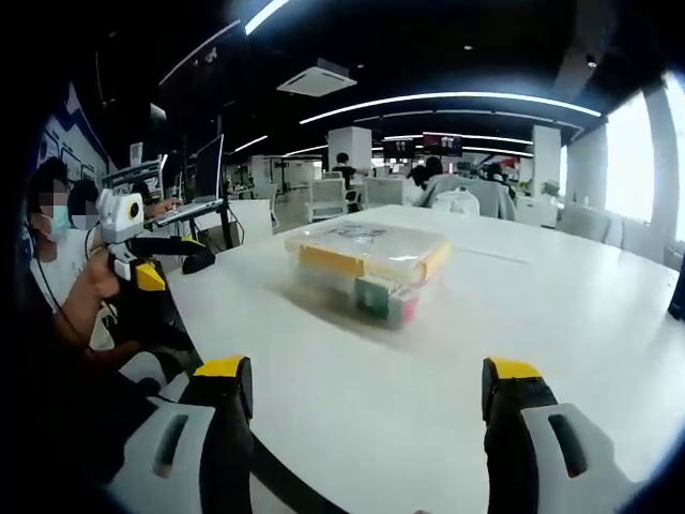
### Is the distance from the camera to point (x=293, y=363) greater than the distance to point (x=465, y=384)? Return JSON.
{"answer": true}

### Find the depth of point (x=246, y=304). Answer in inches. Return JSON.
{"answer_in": 12.5}

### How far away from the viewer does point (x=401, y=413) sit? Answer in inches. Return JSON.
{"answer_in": 6.4}

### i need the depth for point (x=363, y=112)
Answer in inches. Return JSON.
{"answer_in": 171.8}

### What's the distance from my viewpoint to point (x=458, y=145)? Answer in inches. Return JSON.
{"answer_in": 116.6}

